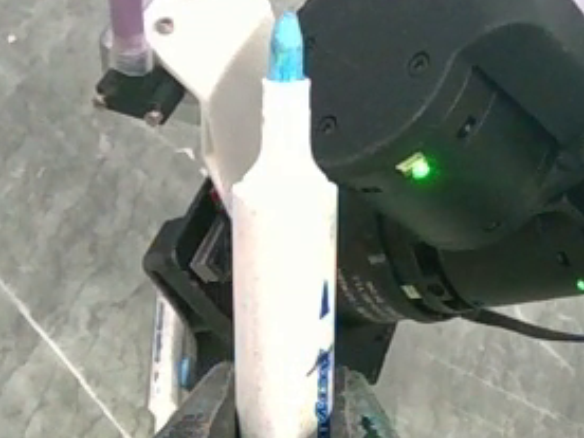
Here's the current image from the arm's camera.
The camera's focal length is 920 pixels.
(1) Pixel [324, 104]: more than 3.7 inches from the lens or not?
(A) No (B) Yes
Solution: B
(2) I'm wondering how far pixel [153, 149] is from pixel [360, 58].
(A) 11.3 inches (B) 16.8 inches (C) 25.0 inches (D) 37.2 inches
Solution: A
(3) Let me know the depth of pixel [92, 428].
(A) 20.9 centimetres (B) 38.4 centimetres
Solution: B
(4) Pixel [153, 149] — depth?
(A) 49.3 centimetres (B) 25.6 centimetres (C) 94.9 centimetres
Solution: A
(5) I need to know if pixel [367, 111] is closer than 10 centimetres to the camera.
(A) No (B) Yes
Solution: A
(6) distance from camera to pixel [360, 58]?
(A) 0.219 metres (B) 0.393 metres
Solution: A
